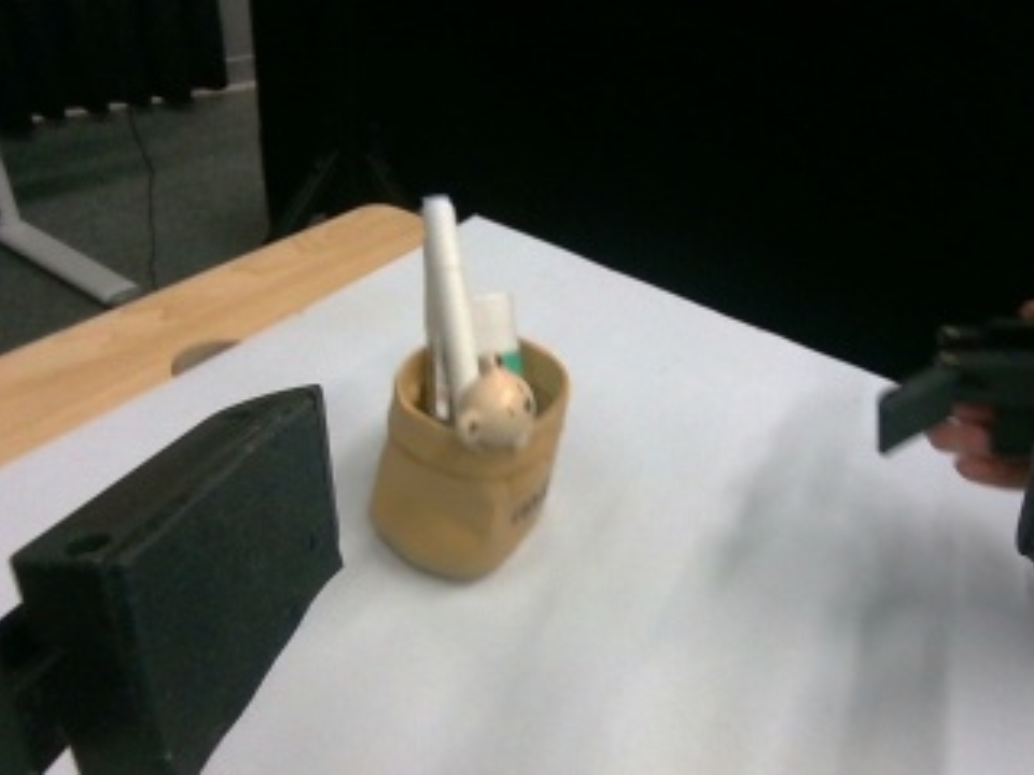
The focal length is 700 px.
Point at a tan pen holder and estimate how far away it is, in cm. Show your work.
Location: (457, 508)
Endpoints: (390, 439), (551, 471)
Size in pixels = sqrt((551 - 390)**2 + (471 - 439)**2) = 164 px
True size ~ 6.7 cm
Distance = focal length * true size / size in pixels = 700 * 6.7 / 164 = 28.6 cm
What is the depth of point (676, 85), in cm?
108.4
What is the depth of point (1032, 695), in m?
0.316
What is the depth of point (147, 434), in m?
0.328
